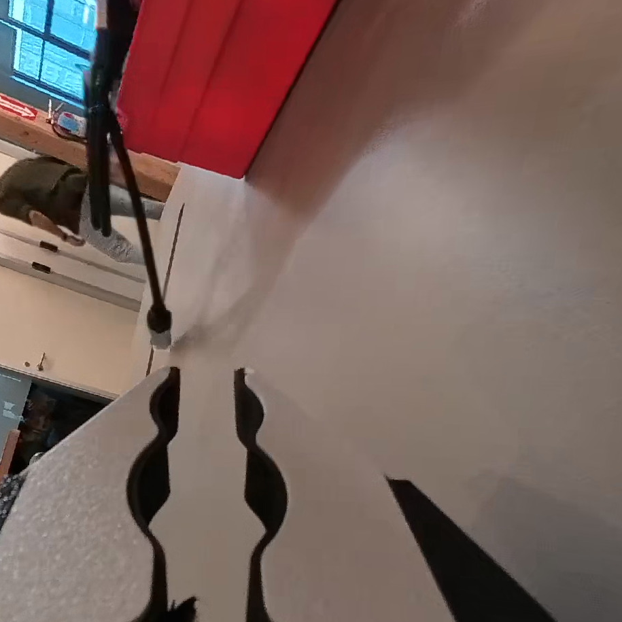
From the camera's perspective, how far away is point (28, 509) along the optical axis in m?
0.076

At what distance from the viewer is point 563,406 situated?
0.385 ft

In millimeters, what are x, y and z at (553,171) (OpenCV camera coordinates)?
(53, -29, 150)

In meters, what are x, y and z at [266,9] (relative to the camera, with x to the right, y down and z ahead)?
(-0.033, -0.168, 0.365)

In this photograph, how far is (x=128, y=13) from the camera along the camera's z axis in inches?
14.90

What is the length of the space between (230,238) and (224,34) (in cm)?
12.2

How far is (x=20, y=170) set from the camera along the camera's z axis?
302.6cm

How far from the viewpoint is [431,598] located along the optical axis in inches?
2.84

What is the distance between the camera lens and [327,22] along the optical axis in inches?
14.94

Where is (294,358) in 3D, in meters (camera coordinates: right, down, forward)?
(-0.009, 0.023, 0.239)

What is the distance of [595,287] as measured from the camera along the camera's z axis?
125mm

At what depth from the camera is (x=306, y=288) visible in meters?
0.257

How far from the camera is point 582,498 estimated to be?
0.345 ft
